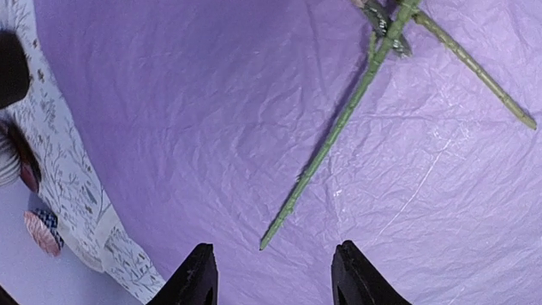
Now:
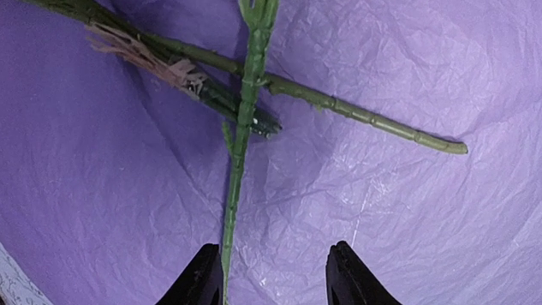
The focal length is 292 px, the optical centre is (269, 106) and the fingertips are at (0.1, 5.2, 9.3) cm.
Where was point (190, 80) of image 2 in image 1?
out of view
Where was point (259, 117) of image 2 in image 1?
[400, 38]
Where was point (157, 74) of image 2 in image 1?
out of view
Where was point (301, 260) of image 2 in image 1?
[378, 181]
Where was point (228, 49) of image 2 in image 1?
out of view
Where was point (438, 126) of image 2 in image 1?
[521, 97]
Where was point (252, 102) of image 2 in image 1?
[403, 22]
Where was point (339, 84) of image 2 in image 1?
[463, 34]
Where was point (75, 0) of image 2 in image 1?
out of view
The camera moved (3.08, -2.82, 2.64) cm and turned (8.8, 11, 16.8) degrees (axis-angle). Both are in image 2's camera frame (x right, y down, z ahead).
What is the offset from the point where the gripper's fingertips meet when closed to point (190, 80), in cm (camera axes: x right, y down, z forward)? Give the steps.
Same point in image 1: out of view, so can't triangulate
Depth ~ 10.1 cm
Right of the camera = (x - centre x) * depth / focal length = (190 - 269) * 10.1 / 292 = -2.7 cm
Down from the camera = (y - centre y) * depth / focal length = (80 - 106) * 10.1 / 292 = -0.9 cm
Offset = (right, down, depth) - fingertips = (-2.7, -0.9, 10.1) - (0.1, 5.2, 9.3) = (-2.8, -6.1, 0.8) cm
Between the fingers? no
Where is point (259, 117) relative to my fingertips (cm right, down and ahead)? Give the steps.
Same point in image 1: (400, 38)
Lens distortion: too large to triangulate
Depth ~ 11.2 cm
Right of the camera = (x - centre x) * depth / focal length = (259 - 269) * 11.2 / 292 = -0.4 cm
Down from the camera = (y - centre y) * depth / focal length = (117 - 106) * 11.2 / 292 = 0.4 cm
Offset = (right, down, depth) - fingertips = (-0.4, 0.4, 11.2) - (0.1, 5.2, 9.3) = (-0.5, -4.8, 1.9) cm
Between the fingers? no
